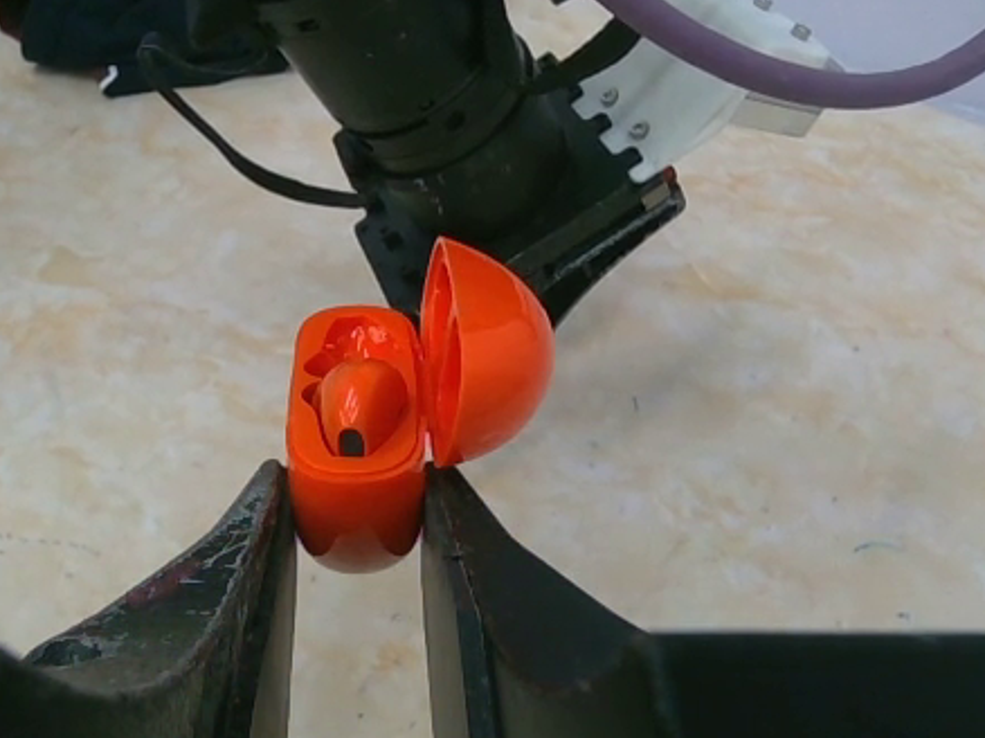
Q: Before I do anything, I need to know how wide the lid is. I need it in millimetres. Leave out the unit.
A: 20
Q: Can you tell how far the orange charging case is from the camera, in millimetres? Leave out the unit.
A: 122
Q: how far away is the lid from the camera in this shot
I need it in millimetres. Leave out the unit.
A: 121
